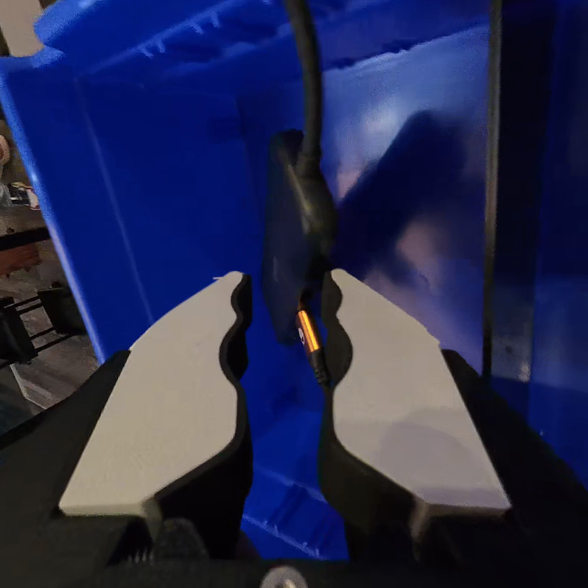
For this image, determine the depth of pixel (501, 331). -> Its depth is about 14.6 cm.
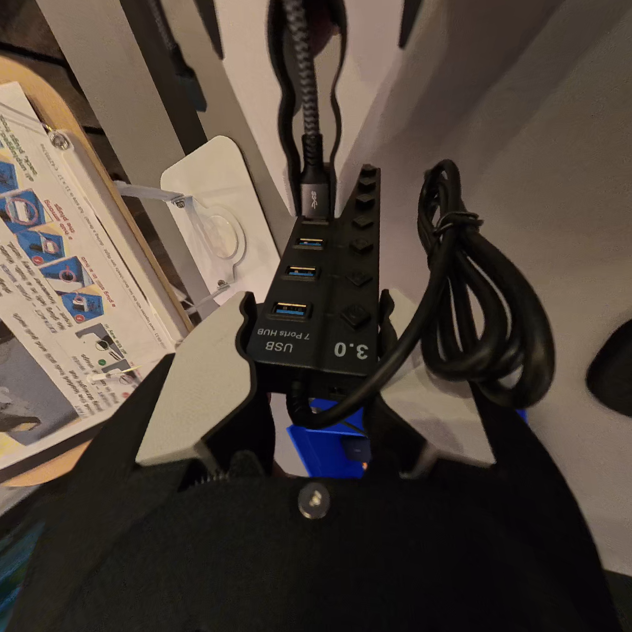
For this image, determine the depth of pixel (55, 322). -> Its depth is about 24.4 cm.
